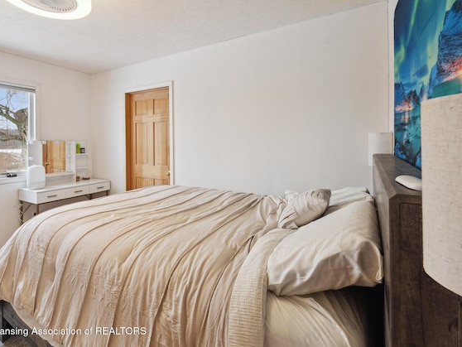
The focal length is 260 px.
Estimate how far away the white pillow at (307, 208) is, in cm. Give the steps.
Edges: (279, 215), (329, 202)
Actual size ≈ 29.0 cm
Size in the image = √((329 - 279)² + (215 - 202)²) = 52 px
Depth = focal length × actual size / size in the image = 260 × 29.0 / 52 = 145.0 cm
